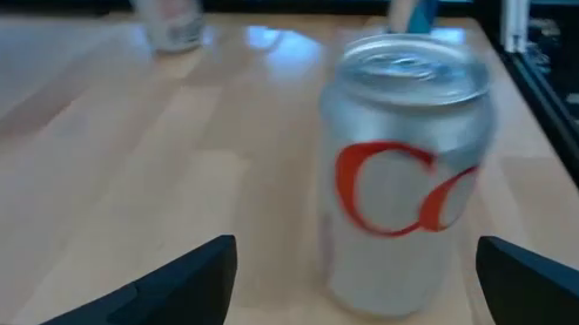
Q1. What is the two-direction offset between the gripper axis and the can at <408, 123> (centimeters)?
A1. 1.8 to the right / 3.2 up

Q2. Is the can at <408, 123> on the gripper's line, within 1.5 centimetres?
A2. no

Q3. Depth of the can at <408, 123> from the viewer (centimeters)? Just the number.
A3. 12.1

